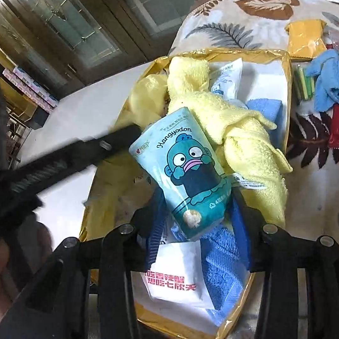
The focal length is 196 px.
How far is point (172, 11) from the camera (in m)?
0.94
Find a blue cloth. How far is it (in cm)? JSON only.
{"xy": [332, 85], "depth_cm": 14.2}
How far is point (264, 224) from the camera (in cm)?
8.3
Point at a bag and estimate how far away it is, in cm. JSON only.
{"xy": [227, 80], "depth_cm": 20.3}
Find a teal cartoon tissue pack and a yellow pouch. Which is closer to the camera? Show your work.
Teal cartoon tissue pack: at (186, 168), depth ≈ 11.4 cm
Yellow pouch: at (305, 38), depth ≈ 19.4 cm
Comparison: 11.4 < 19.4
Closer to the camera: teal cartoon tissue pack
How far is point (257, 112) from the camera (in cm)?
13.4
